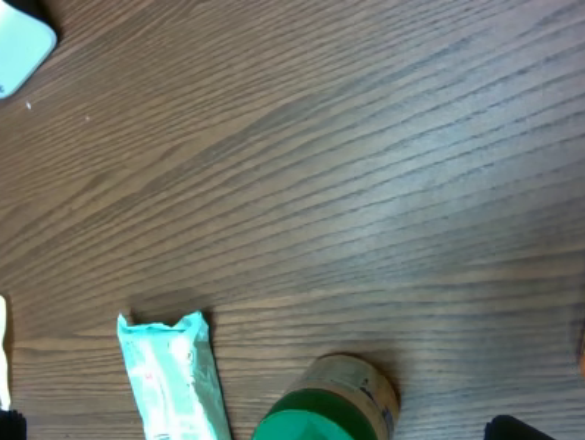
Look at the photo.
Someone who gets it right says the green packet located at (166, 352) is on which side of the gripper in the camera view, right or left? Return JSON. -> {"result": "left"}
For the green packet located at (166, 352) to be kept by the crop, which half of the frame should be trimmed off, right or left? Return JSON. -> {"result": "right"}
